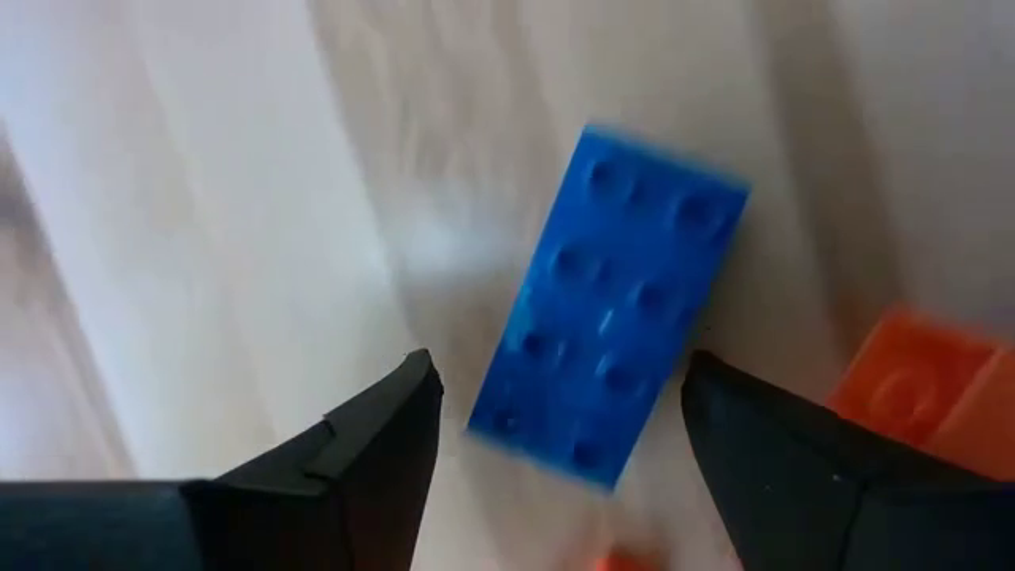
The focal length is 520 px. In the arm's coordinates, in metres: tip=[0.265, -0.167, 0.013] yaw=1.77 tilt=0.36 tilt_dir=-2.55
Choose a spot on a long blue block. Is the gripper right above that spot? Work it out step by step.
Long blue block: pixel (611, 306)
Spot straight below the gripper: (559, 379)
Gap right in the picture ≈ 0.009 m
Gap up in the picture ≈ 0.016 m
Picture right, in the arm's axes = (cos(yaw), sin(yaw)) = (cos(1.77), sin(1.77)) = (-0.198, 0.980)
Picture up, in the arm's axes = (-sin(yaw), cos(yaw)) = (-0.980, -0.198)
Move = gap right * picture right + gap up * picture up = 0.009 * (-0.198, 0.980) + 0.016 * (-0.980, -0.198) = (-0.017, 0.006) m
Goal = tip + move = (0.265, -0.167) + (-0.017, 0.006) = (0.248, -0.161) m
Distance to move = sqrt((-0.017)^2 + 0.006^2) = 0.018 m
Lined up (within 0.02 m)? 0.018 < 0.02, so yes
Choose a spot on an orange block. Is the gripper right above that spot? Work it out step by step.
Orange block: pixel (928, 389)
Spot straight below the gripper: (559, 379)
Gap right in the picture ≈ 0.064 m
Gap up in the picture ≈ 0.002 m
Picture right, in the arm's axes = (cos(yaw), sin(yaw)) = (cos(1.77), sin(1.77)) = (-0.198, 0.980)
Picture up, in the arm's axes = (-sin(yaw), cos(yaw)) = (-0.980, -0.198)
Move = gap right * picture right + gap up * picture up = 0.064 * (-0.198, 0.980) + 0.002 * (-0.980, -0.198) = (-0.015, 0.062) m
Goal = tip + move = (0.265, -0.167) + (-0.015, 0.062) = (0.250, -0.105) m
Distance to move = sqrt((-0.015)^2 + 0.062^2) = 0.064 m
Lined up (within 0.02 m)? 0.064 >= 0.02, so no
